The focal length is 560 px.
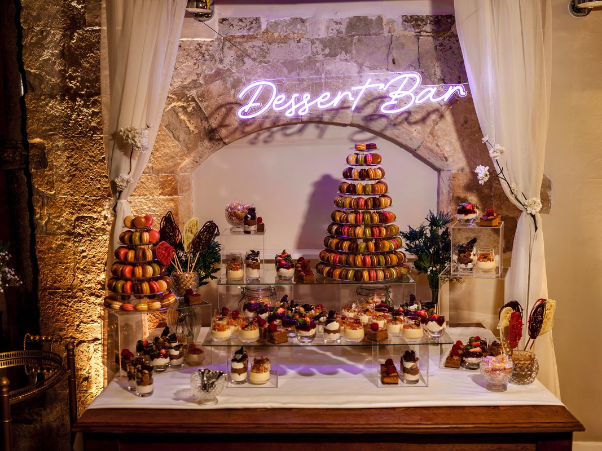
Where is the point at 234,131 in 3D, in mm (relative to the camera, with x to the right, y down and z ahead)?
(-546, -782, 4623)

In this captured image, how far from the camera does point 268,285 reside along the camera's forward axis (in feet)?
14.1

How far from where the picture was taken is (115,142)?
13.3ft

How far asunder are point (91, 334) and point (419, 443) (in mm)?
2777

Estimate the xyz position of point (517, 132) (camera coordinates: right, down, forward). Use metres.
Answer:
(1.58, -0.68, 4.09)

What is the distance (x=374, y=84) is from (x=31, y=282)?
10.9ft

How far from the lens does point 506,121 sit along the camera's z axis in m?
4.11

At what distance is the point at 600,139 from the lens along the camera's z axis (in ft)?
14.8

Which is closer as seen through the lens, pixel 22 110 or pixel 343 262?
pixel 343 262

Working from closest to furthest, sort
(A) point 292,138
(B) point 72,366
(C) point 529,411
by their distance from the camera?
(C) point 529,411
(B) point 72,366
(A) point 292,138

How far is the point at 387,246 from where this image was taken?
3.89 metres

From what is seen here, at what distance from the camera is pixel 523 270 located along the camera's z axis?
13.7ft

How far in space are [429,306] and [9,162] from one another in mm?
3552

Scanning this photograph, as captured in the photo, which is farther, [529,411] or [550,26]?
[550,26]

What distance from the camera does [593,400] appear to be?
4.73 metres

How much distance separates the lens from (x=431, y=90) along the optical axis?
4480mm

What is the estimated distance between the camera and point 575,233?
461 centimetres

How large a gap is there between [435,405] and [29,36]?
405cm

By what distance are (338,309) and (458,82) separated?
2077mm

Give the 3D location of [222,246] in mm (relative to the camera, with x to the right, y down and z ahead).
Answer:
(-605, 163, 4306)

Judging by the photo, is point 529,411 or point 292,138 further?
point 292,138

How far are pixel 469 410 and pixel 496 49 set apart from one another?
254cm

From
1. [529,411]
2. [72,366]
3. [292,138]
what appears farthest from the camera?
[292,138]
